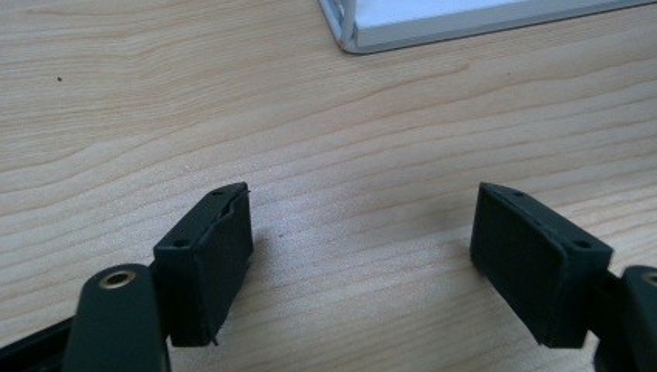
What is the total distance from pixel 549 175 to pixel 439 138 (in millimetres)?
40

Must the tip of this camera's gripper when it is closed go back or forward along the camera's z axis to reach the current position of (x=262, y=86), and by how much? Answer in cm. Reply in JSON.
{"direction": "forward", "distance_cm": 2.8}

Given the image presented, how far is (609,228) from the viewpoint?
11.0cm

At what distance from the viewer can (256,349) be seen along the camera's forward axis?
93mm

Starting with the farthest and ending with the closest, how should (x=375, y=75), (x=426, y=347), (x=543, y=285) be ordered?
(x=375, y=75) → (x=426, y=347) → (x=543, y=285)

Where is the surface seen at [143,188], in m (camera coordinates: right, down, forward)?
(-0.065, 0.001, 0.118)

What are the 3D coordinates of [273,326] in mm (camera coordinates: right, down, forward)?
(-16, 40, 96)

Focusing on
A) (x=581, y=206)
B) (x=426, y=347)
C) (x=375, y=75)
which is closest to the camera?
(x=426, y=347)

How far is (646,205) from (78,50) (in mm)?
236

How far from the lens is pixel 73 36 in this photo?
6.18 inches

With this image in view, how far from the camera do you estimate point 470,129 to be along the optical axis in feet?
0.426

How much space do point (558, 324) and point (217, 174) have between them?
0.347 ft

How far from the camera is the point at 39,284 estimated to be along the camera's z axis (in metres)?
0.102

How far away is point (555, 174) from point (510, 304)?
66mm

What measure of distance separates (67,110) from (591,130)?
20.7cm

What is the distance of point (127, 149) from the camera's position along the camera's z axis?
12.6 centimetres

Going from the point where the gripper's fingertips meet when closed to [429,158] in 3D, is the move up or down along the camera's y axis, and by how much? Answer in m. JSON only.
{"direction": "up", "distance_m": 0.018}

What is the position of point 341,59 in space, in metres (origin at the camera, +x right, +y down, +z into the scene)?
(0.006, -0.056, 0.149)

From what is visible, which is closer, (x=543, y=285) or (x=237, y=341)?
(x=543, y=285)

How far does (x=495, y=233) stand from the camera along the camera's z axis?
0.082 m

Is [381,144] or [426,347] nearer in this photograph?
[426,347]

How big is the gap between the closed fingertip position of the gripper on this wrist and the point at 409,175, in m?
0.023

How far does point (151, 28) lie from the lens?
0.159 metres

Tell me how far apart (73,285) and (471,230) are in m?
0.126

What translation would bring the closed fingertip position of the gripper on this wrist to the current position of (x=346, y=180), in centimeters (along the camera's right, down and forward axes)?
(-0.3, -0.9, 0.6)

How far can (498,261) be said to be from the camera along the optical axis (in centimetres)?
8.1

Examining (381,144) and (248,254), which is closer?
(248,254)
